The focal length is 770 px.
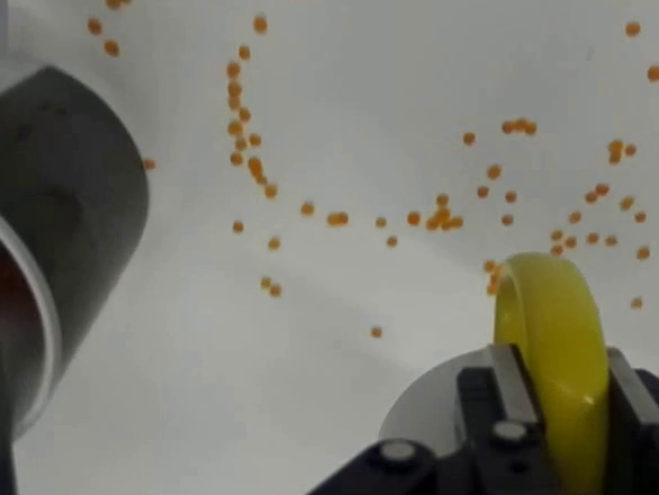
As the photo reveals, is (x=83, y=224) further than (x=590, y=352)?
Yes

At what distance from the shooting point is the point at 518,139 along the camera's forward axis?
0.872ft

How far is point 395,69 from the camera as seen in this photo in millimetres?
258

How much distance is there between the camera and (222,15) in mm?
254

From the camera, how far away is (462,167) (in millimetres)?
270

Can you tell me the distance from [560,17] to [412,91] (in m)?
0.053

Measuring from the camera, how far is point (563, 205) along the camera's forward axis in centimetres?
27.4

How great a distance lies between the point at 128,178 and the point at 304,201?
5.9 centimetres

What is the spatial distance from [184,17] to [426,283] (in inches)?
4.84

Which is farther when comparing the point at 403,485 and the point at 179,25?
the point at 179,25

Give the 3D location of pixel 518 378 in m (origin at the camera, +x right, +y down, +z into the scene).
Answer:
(0.037, 0.025, 0.146)

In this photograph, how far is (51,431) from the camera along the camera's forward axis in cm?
31.8

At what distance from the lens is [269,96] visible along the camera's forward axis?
0.863 feet

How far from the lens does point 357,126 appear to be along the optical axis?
26.6cm

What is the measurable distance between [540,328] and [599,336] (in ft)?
0.041

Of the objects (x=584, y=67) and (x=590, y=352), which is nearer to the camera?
(x=590, y=352)

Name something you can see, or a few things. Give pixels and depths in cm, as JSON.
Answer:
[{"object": "yellow handle", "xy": [560, 326], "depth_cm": 15.4}]

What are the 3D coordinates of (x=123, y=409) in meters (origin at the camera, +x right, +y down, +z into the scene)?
(-0.081, 0.065, 0.313)
